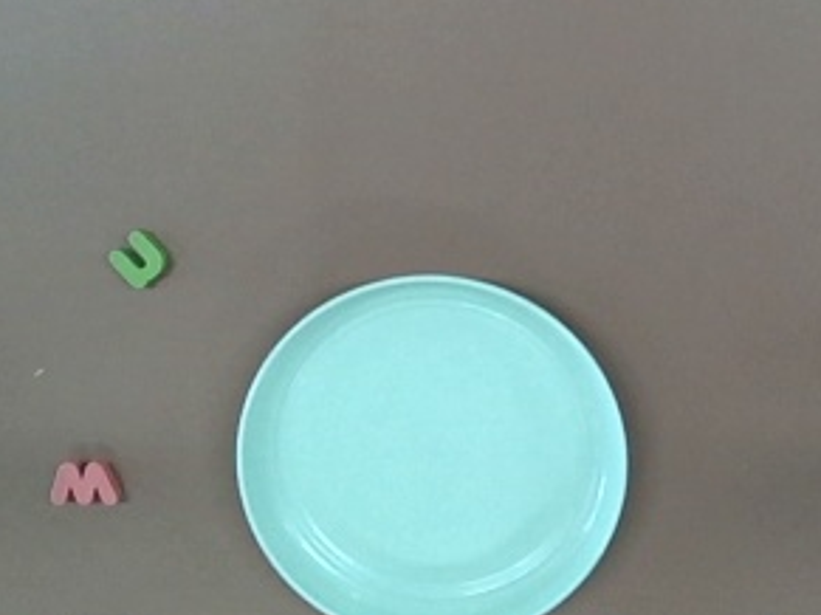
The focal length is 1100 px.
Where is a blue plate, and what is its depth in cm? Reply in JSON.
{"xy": [430, 427], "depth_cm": 57.1}
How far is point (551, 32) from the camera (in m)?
0.542
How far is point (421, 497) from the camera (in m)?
0.577
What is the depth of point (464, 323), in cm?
55.9
